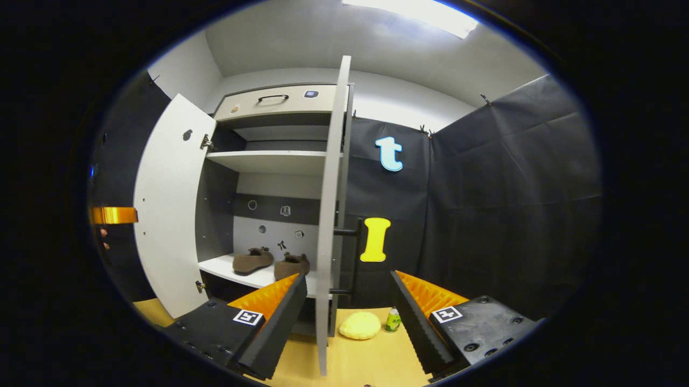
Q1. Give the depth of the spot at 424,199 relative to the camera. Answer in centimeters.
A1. 112.6 centimeters.

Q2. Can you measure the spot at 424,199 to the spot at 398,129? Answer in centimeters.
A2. Looks like 63.8 centimeters.

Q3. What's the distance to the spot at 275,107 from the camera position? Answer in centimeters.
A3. It's roughly 47.9 centimeters from the lens.

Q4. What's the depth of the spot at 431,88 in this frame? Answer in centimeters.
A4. Around 166.1 centimeters.

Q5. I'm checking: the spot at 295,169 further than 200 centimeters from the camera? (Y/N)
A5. N

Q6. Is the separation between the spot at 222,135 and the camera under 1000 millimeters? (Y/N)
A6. Y

